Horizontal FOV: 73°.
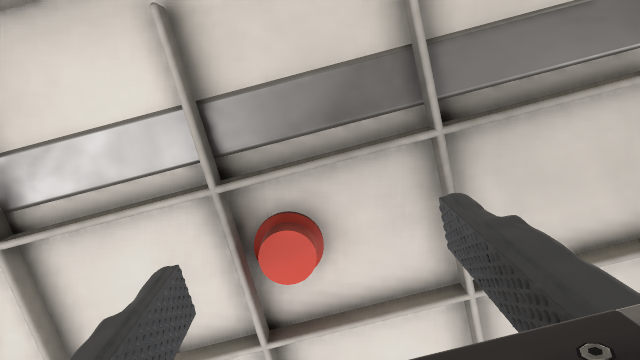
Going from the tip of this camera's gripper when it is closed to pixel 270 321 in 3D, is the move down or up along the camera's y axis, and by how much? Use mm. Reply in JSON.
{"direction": "down", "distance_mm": 45}

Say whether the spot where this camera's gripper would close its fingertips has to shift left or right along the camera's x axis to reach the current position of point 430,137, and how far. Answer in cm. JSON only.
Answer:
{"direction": "right", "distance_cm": 5.4}

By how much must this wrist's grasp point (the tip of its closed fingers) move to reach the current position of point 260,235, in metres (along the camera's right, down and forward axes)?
(-0.028, -0.004, 0.039)

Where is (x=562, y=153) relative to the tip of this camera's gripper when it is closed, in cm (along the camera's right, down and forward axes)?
(12.5, -4.6, 3.7)

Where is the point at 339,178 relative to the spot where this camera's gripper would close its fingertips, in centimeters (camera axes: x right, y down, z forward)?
(1.2, -3.3, 3.7)

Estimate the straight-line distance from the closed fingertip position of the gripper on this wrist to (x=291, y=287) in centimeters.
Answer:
5.7

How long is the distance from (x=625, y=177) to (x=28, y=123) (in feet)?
0.981

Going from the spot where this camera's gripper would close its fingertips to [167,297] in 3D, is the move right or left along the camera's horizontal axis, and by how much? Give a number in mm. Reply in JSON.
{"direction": "left", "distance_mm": 55}

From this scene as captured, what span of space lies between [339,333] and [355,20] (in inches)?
6.43

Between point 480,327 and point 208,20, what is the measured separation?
203mm

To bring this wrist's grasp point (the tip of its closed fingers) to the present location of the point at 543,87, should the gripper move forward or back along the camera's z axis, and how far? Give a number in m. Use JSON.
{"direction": "forward", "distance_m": 0.029}

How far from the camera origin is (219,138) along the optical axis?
21.2 centimetres

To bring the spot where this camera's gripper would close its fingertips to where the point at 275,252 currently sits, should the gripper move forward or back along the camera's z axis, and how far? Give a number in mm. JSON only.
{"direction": "forward", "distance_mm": 26}

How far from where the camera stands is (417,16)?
0.624ft

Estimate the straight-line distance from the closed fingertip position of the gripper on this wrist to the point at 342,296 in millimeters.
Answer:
62

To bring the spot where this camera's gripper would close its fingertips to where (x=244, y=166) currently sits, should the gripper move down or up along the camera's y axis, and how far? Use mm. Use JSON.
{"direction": "up", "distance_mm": 39}

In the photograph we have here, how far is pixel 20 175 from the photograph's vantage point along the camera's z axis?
0.214 meters

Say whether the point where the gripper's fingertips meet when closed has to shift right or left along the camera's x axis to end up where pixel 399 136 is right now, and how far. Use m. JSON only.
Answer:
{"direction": "right", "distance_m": 0.040}

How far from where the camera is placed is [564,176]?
223mm

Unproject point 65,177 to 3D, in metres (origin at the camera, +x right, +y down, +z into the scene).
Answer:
(-0.125, -0.001, 0.214)
